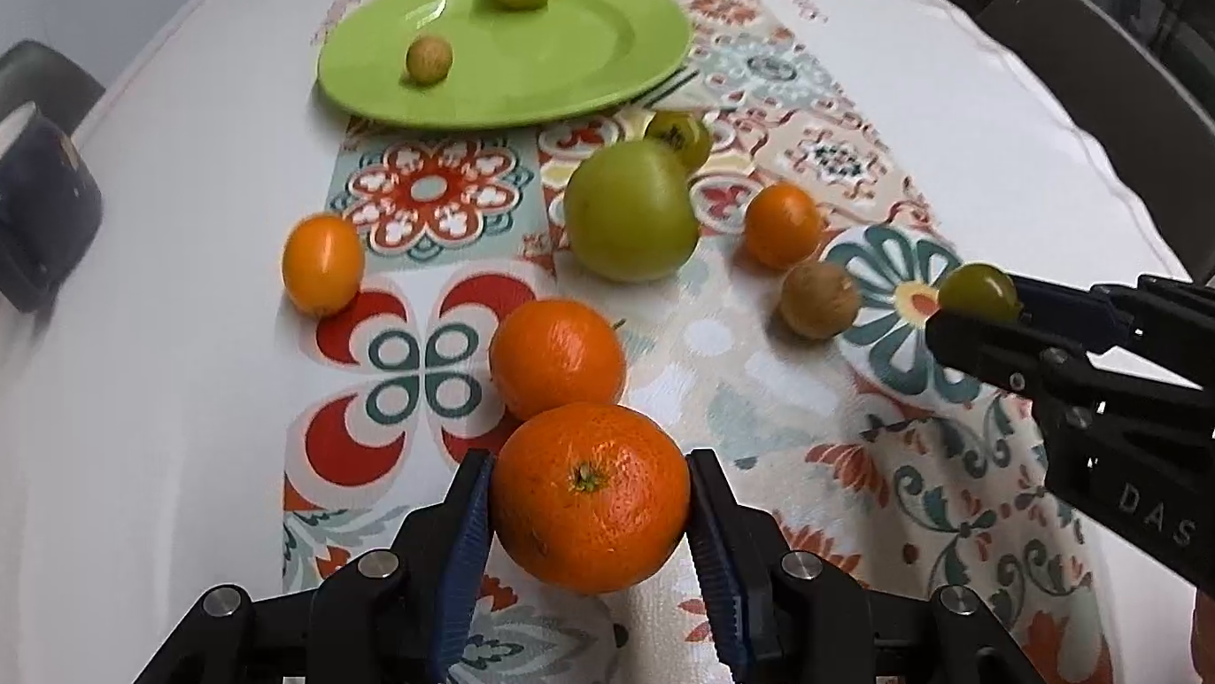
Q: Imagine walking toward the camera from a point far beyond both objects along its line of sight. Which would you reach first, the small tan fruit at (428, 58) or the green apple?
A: The small tan fruit
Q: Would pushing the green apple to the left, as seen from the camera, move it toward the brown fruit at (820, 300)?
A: No
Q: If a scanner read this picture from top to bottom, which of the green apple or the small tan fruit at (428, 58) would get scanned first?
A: The small tan fruit
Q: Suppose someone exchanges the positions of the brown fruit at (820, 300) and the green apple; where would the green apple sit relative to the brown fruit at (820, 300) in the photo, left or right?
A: Right
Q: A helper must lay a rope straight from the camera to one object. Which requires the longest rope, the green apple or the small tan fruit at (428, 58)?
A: The small tan fruit
